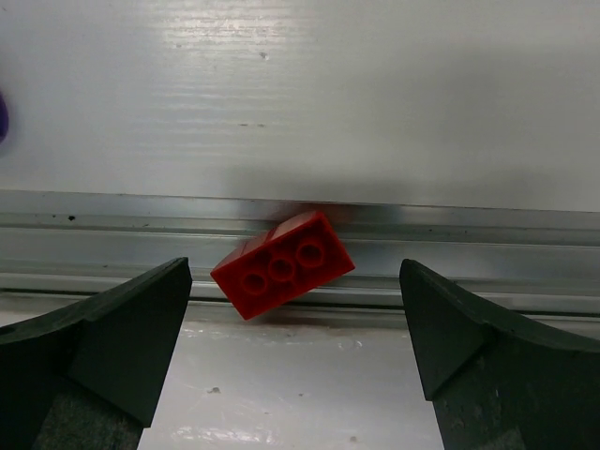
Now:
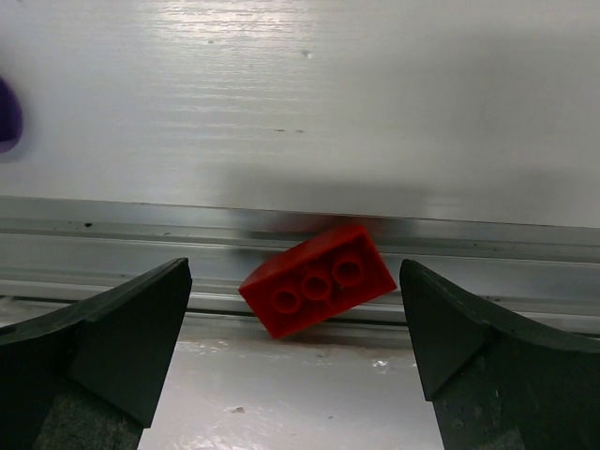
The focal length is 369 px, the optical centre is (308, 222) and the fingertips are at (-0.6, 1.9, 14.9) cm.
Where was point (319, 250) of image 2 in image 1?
[283, 234]
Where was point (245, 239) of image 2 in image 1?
[218, 227]
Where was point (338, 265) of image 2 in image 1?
[301, 248]
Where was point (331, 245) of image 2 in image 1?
[293, 229]
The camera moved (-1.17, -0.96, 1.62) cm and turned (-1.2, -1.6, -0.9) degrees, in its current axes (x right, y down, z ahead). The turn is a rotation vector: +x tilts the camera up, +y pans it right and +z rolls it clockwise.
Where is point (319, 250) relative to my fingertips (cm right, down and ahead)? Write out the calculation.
In image 1: (283, 234)
Lens distortion: small
Without the rotation = (283, 234) rotated by (1.2, 1.6, 0.9) degrees = (293, 226)
Parallax in x = 293 - 319 = -26 px
Pixels from centre = 293 - 308 = -15 px
Depth = (focal length * move right - pixels from centre * move ahead) / parallax = (369 * (-1.17) - (-15) * 1.62) / (-26) = (-431.73 - (-24.3)) / (-26) = -407.43 / (-26) = 15.7 cm
Right of the camera = (x - centre x) * depth / focal length = (319 - 308) * 15.7 / 369 = 0.5 cm
Down from the camera = (y - centre y) * depth / focal length = (250 - 222) * 15.7 / 369 = 1.2 cm
Offset = (right, down, depth) - fingertips = (0.5, 1.2, 15.7) - (-0.6, 1.9, 14.9) = (1.1, -0.7, 0.8) cm
Would closing now pinch that exact spot? maybe
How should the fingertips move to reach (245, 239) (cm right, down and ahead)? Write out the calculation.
In image 1: (218, 227)
Lens distortion: small
Without the rotation = (218, 227) rotated by (1.2, 1.6, 0.9) degrees = (229, 218)
Parallax in y = 218 - 239 = -21 px
Pixels from centre = 218 - 222 = -4 px
Depth = (focal length * move down - pixels from centre * move ahead) / parallax = (369 * (-0.96) - (-4) * 1.62) / (-21) = (-354.24 - (-6.48)) / (-21) = -347.76 / (-21) = 16.6 cm
Right of the camera = (x - centre x) * depth / focal length = (245 - 308) * 16.6 / 369 = -2.8 cm
Down from the camera = (y - centre y) * depth / focal length = (239 - 222) * 16.6 / 369 = 0.8 cm
Offset = (right, down, depth) - fingertips = (-2.8, 0.8, 16.6) - (-0.6, 1.9, 14.9) = (-2.2, -1.1, 1.7) cm
Would closing now pinch that exact spot? no
